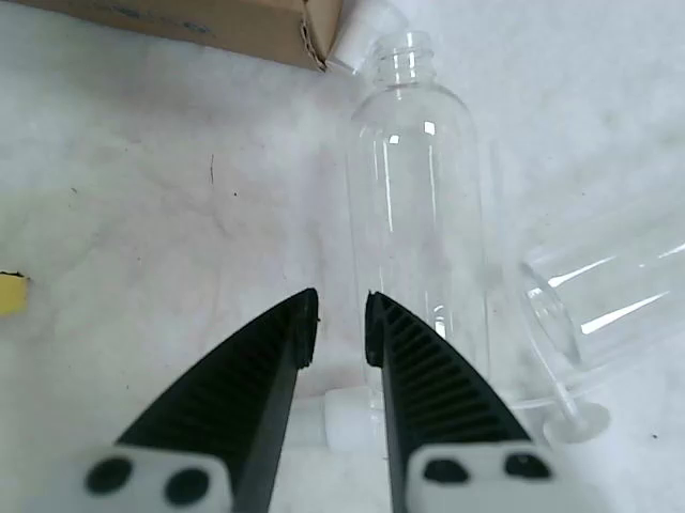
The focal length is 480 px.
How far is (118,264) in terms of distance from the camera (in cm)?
19.2

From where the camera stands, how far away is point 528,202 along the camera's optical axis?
0.592ft

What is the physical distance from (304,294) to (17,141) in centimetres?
14.8

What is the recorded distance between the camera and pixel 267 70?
18.9 centimetres

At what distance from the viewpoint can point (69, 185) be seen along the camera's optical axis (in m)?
0.196

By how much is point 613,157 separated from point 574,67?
3.6 cm

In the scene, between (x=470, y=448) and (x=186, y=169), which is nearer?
(x=470, y=448)

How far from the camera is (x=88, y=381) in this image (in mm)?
193

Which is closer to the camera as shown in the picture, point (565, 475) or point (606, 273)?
point (565, 475)

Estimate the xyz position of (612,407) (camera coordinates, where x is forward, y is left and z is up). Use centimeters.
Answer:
(18.1, -9.8, -5.6)

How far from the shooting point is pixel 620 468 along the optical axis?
182 mm

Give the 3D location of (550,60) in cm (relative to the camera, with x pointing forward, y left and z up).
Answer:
(17.9, -7.4, 7.3)

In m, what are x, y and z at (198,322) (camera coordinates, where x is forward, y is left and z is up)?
(0.193, 0.061, -0.026)

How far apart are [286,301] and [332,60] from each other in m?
0.096

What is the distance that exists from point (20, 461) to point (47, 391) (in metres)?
0.032

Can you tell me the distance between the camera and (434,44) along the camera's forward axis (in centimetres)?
18.0

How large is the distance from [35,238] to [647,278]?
0.239 m

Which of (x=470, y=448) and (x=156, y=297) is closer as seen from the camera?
(x=470, y=448)

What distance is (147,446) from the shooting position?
80 millimetres

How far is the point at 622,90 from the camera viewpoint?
177mm

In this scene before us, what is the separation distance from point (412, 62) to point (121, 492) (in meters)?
0.164
